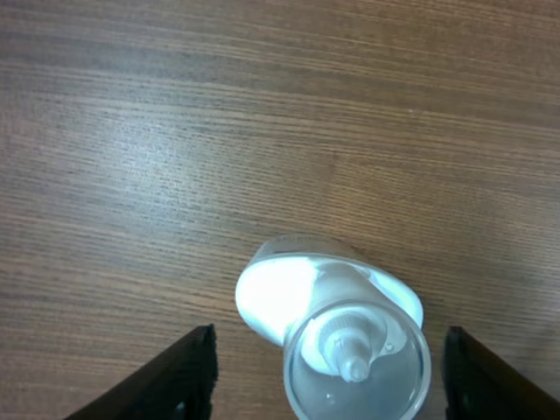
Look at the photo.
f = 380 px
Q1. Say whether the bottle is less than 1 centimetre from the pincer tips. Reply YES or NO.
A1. NO.

